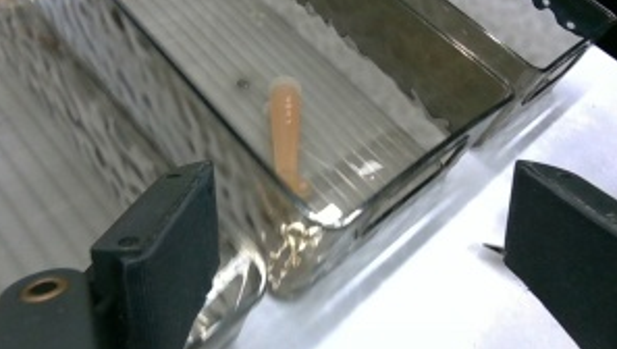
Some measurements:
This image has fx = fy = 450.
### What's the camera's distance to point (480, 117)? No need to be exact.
0.22m.

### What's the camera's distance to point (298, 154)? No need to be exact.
0.27m.

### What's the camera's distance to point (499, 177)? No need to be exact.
0.31m.

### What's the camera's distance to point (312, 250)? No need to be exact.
0.17m.

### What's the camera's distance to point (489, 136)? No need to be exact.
0.32m.

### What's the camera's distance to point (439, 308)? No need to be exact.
0.24m.

